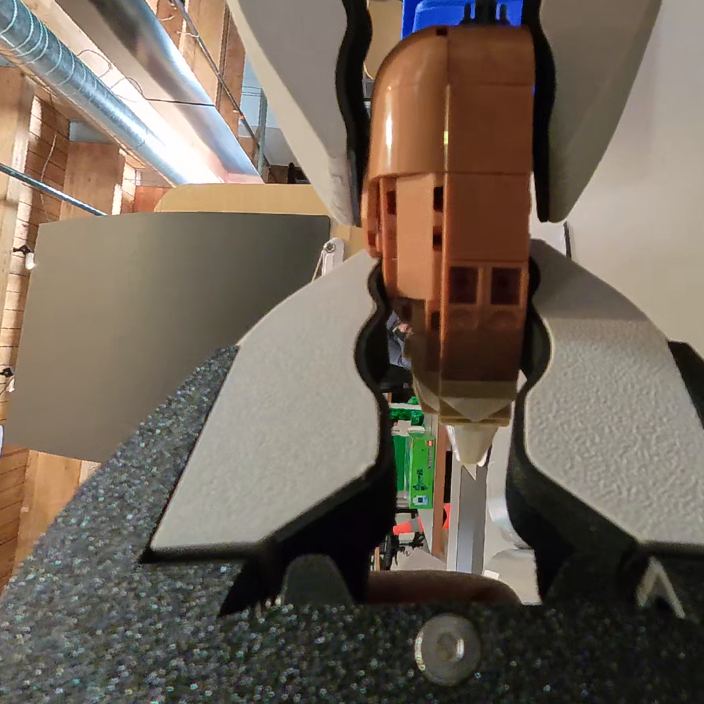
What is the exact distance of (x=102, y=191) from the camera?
183.97 inches

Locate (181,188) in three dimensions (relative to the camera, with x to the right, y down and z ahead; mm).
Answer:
(-191, -197, 651)

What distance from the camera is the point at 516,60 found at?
87mm

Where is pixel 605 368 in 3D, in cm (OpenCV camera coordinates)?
(4.3, 0.3, 8.2)

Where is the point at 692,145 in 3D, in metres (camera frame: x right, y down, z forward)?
(0.126, -0.076, 0.168)

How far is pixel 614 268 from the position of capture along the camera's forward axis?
0.23m

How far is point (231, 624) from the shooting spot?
5.9cm

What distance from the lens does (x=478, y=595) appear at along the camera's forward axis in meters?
0.10

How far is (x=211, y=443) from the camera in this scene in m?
0.08

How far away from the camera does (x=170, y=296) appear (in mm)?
653

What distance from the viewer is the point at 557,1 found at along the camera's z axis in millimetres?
85

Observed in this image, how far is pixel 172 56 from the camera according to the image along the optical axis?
13.290ft
